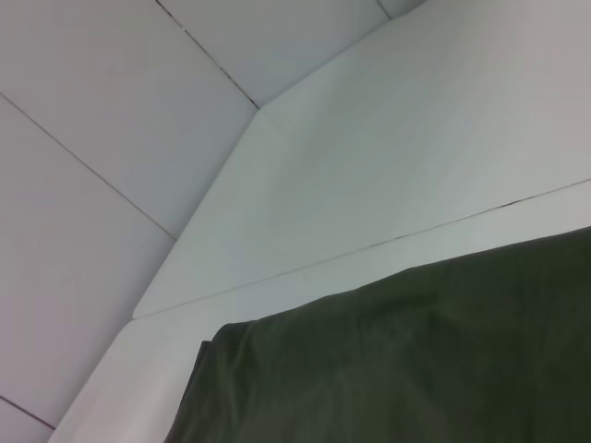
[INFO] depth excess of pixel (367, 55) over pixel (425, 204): 453 mm
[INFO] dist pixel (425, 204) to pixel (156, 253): 662 mm
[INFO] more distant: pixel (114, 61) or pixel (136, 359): pixel (114, 61)
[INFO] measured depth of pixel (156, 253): 1067 mm
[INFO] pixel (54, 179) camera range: 966 mm
